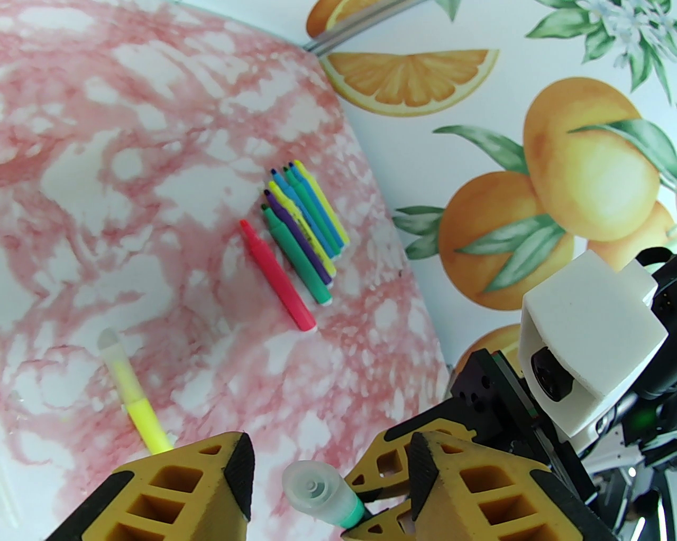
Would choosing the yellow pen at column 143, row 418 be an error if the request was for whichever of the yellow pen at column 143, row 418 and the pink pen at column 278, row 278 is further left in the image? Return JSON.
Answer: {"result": "no"}
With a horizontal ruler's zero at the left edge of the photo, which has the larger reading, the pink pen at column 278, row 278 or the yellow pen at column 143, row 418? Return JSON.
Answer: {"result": "the pink pen"}
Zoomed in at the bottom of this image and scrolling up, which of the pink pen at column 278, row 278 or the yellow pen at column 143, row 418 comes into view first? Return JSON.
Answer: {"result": "the yellow pen"}
